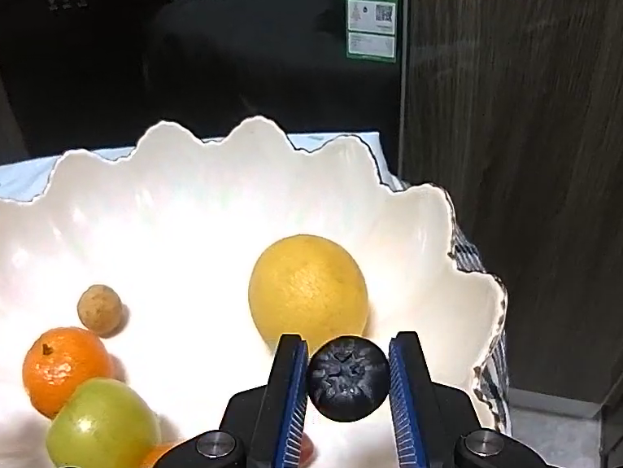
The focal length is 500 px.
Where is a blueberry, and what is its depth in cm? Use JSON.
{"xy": [350, 369], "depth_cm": 11.7}
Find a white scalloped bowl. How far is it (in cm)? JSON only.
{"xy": [174, 223], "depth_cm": 28.5}
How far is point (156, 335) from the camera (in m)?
0.247
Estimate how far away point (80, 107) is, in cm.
57.3
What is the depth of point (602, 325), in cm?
52.1
